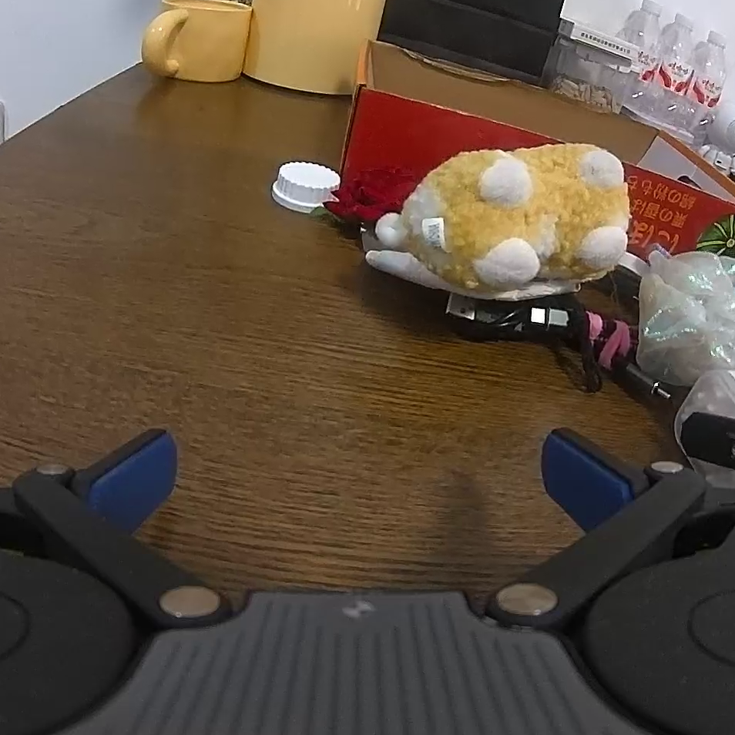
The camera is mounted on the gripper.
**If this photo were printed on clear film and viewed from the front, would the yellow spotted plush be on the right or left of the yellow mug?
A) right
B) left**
A

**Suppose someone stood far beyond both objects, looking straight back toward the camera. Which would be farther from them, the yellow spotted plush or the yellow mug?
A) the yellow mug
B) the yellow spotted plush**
B

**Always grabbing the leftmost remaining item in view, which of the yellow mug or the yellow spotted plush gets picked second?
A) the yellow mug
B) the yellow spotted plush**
B

